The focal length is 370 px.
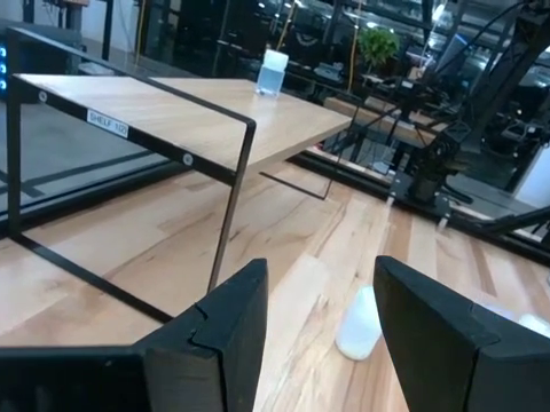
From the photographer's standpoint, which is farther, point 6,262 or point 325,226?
point 325,226

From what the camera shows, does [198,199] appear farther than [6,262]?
Yes

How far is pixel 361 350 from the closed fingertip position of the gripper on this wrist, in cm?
24.5

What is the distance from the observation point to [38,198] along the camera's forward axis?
38.2 cm

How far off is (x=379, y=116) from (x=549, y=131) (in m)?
0.868

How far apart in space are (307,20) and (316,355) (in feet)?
11.248

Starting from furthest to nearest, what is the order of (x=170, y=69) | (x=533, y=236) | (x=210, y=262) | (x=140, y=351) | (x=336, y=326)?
(x=170, y=69)
(x=533, y=236)
(x=210, y=262)
(x=336, y=326)
(x=140, y=351)

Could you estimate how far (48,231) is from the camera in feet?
1.205

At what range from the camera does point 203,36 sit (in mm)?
3643

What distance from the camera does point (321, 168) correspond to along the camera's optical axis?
783 mm

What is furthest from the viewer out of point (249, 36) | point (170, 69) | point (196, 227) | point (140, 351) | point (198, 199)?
point (170, 69)

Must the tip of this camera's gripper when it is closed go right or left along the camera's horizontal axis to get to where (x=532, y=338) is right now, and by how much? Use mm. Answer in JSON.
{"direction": "right", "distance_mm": 29}

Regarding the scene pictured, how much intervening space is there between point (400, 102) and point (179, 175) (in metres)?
1.907

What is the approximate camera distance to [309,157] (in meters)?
0.810

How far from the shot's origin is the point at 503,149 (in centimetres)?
201.5

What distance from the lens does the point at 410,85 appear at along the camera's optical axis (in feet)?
7.027

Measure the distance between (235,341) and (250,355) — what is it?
0.014m

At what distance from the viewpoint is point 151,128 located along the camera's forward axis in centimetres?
26.8

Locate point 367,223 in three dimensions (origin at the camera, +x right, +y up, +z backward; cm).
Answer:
(15.2, -2.9, -60.9)

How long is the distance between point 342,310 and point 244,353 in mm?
329

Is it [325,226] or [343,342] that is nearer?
[343,342]

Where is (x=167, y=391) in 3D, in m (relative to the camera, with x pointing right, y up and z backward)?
(-0.011, -0.020, -0.040)

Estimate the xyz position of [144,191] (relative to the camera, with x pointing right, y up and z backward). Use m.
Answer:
(-0.172, 0.019, -0.495)

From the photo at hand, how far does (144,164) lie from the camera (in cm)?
53.2

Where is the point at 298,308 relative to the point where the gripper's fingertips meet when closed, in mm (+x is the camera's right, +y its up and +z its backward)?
(10, -81, -257)

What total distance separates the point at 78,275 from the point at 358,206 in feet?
1.554

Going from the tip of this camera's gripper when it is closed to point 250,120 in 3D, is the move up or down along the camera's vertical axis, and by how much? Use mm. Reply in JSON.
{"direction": "up", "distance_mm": 73}
